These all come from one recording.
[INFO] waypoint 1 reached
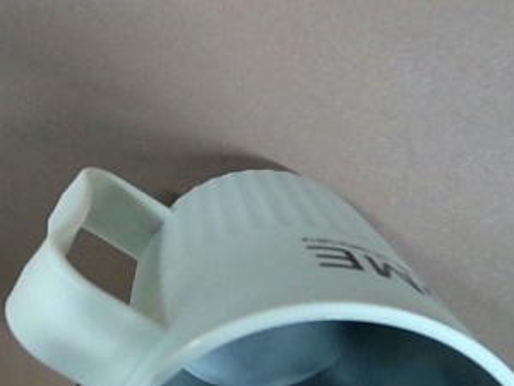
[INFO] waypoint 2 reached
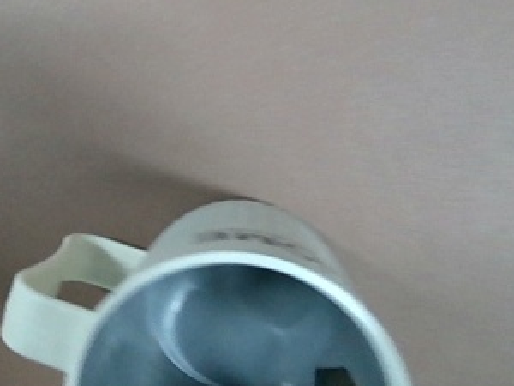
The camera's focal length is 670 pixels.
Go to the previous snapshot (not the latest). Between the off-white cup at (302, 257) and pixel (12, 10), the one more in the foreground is the off-white cup at (302, 257).
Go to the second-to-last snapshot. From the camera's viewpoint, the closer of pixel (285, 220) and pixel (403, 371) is pixel (285, 220).
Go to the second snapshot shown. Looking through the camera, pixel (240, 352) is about 250 mm away.
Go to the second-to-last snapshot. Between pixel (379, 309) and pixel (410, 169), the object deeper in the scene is pixel (410, 169).
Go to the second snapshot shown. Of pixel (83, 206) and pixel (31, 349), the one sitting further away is pixel (83, 206).
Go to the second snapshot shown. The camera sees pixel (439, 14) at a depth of 246 mm.
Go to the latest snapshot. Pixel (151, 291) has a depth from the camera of 240 mm.
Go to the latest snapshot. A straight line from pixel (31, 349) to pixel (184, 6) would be 134 mm long.
